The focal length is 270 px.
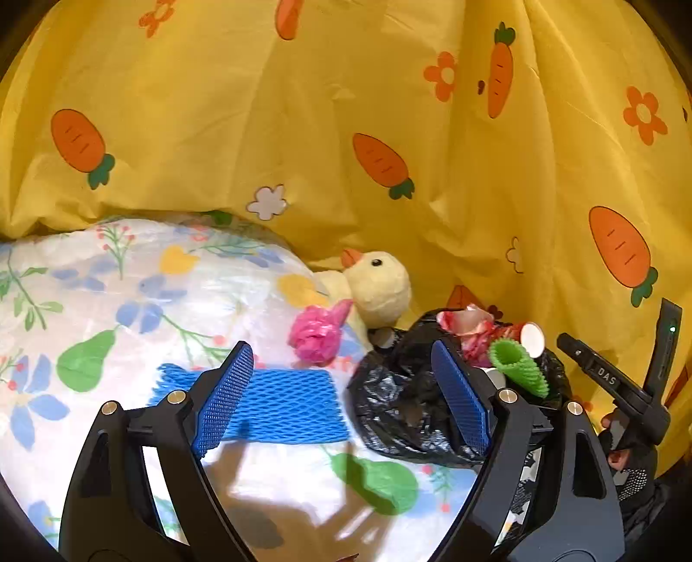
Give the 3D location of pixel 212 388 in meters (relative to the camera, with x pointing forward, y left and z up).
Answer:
(0.077, 0.045, -0.039)

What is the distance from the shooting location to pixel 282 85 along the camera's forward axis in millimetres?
274

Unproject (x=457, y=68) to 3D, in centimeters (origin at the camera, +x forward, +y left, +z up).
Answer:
(29.5, -18.5, 33.3)

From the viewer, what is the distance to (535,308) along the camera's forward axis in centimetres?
36.1

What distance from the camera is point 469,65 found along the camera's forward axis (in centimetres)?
30.6

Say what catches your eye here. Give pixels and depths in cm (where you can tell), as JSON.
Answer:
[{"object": "crumpled pink plastic scrap", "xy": [318, 335], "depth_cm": 26.4}, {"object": "blue foam net", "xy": [277, 407]}, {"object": "black trash bag", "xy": [402, 402], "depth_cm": 23.6}, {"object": "floral bedding", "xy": [108, 294]}, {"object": "yellow duck plush", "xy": [376, 285], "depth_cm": 44.1}, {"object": "yellow carrot-print cloth", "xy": [346, 108], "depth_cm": 40.8}]

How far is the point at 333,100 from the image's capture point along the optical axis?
0.400m

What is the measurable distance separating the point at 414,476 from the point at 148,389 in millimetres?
251

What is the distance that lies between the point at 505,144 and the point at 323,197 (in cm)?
33.5

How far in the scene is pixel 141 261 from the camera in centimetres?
28.9

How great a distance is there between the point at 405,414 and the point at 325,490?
0.108 metres

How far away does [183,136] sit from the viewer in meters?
0.258

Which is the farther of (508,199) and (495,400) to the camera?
(508,199)

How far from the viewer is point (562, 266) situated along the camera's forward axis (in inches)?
12.52

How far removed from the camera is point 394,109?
37.9 cm

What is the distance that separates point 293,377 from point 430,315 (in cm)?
18.3

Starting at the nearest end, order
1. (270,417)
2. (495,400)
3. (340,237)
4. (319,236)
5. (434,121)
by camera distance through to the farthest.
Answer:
(495,400), (270,417), (434,121), (319,236), (340,237)

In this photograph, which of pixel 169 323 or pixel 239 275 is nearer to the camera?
pixel 169 323
